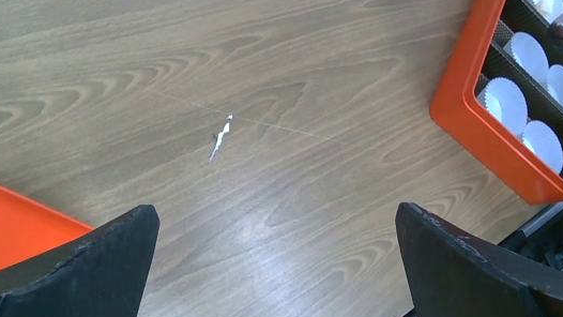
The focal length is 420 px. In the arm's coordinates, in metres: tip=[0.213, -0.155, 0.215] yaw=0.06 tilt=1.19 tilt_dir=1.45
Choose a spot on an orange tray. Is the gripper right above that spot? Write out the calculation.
Orange tray: pixel (517, 168)
Where the gripper would land: (173, 250)
Gap right in the image ≈ 0.380 m
Gap up in the image ≈ 0.097 m
Image right, in the arm's axes = (cos(yaw), sin(yaw)) = (cos(0.06), sin(0.06)) = (0.998, 0.060)
Image up, in the arm's axes = (-sin(yaw), cos(yaw)) = (-0.060, 0.998)
Move = gap right × image right + gap up × image up = 0.380 × (0.998, 0.060) + 0.097 × (-0.060, 0.998) = (0.373, 0.120) m
Goal = tip + move = (0.213, -0.155) + (0.373, 0.120) = (0.586, -0.035) m
Length of the move = √(0.373² + 0.120²) = 0.392 m
Lined up (within 0.02 m)? 0.392 ≥ 0.02, so no
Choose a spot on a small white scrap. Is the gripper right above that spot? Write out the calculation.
Small white scrap: pixel (227, 127)
Where the gripper would land: (173, 250)
Gap right in the image ≈ 0.041 m
Gap up in the image ≈ 0.109 m
Image right, in the arm's axes = (cos(yaw), sin(yaw)) = (cos(0.06), sin(0.06)) = (0.998, 0.060)
Image up, in the arm's axes = (-sin(yaw), cos(yaw)) = (-0.060, 0.998)
Move = gap right × image right + gap up × image up = 0.041 × (0.998, 0.060) + 0.109 × (-0.060, 0.998) = (0.034, 0.111) m
Goal = tip + move = (0.213, -0.155) + (0.034, 0.111) = (0.247, -0.044) m
Length of the move = √(0.034² + 0.111²) = 0.116 m
Lined up (within 0.02 m)? 0.116 ≥ 0.02, so no
